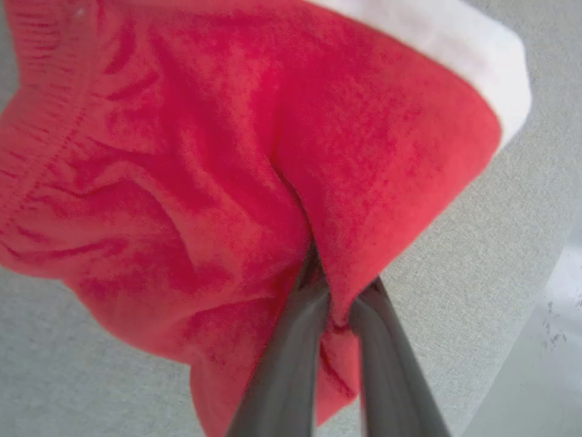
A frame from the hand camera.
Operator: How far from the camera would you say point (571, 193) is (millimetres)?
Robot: 243
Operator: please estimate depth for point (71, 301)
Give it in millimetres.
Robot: 133
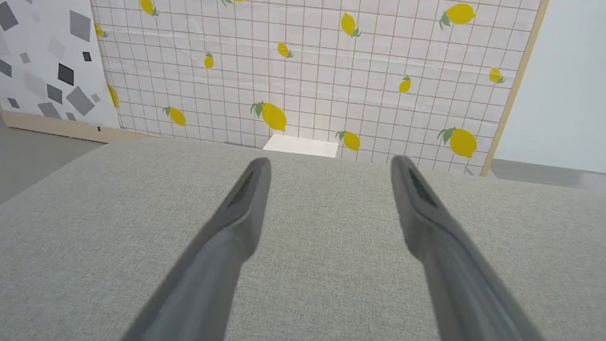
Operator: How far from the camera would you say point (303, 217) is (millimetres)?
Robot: 317
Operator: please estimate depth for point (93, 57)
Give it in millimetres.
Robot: 904
